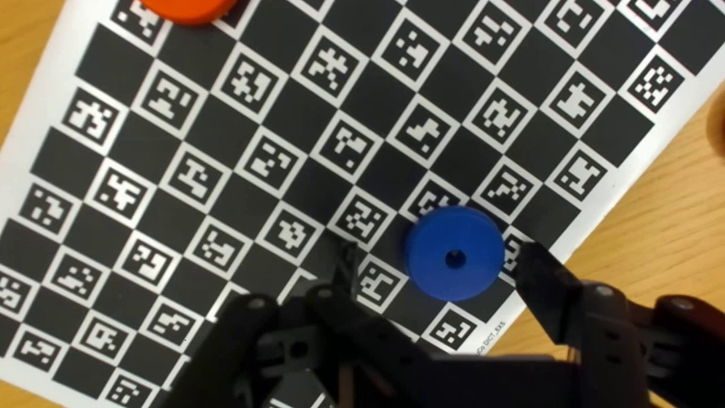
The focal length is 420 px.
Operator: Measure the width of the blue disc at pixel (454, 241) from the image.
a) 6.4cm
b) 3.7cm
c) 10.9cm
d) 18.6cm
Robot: b
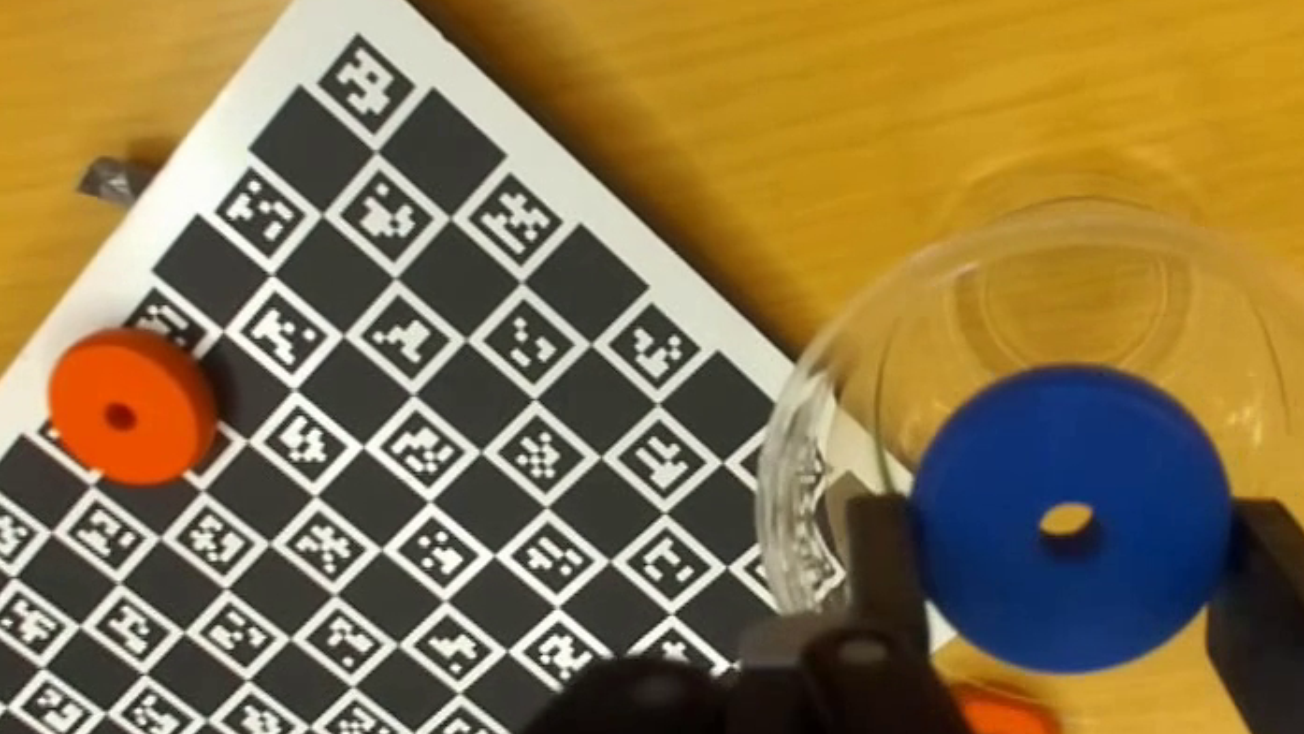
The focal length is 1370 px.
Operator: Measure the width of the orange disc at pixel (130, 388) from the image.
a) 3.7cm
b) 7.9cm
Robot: a
